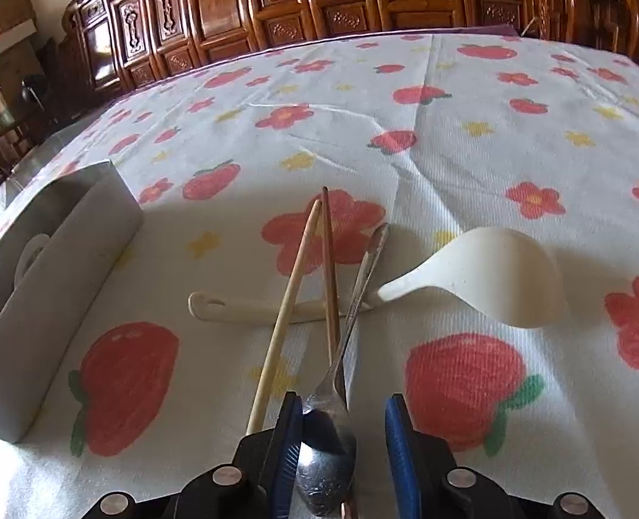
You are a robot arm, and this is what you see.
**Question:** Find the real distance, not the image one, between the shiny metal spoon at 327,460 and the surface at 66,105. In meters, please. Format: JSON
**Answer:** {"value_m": 2.187}

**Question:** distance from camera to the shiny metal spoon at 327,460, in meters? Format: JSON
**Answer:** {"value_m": 0.104}

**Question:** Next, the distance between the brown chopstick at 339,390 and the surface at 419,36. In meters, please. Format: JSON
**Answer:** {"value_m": 0.557}

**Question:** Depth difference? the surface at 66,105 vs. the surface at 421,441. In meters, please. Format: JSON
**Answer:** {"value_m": 1.465}

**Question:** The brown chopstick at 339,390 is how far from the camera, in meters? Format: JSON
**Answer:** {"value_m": 0.131}

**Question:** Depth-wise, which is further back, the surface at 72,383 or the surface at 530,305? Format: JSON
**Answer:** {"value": "surface at 72,383"}

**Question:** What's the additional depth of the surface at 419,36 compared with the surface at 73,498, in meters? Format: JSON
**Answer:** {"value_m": 0.370}

